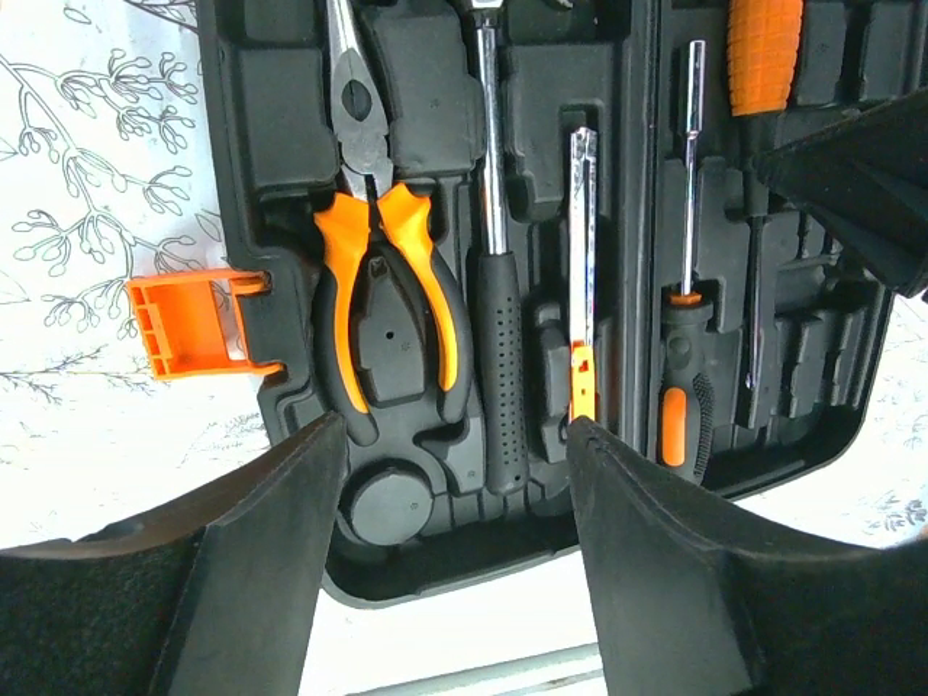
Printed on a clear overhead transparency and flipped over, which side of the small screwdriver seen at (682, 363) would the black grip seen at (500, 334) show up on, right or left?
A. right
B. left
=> A
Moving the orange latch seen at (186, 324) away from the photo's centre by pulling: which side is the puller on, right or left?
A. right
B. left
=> B
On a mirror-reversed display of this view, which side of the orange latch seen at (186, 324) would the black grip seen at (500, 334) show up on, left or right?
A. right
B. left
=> B
